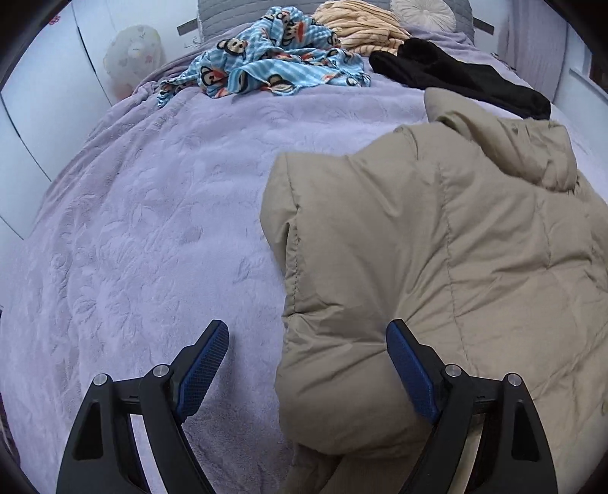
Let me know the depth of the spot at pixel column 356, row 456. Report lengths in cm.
7.6 cm or so.
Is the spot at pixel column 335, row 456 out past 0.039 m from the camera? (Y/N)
Y
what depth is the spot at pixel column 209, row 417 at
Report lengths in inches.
It's 4.0 in away.
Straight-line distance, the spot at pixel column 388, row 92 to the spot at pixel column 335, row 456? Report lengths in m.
Roughly 0.385 m.
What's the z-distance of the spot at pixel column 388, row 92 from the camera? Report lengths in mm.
I'd estimate 255 mm.
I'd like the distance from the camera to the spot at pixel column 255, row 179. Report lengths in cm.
Maybe 19.2 cm.
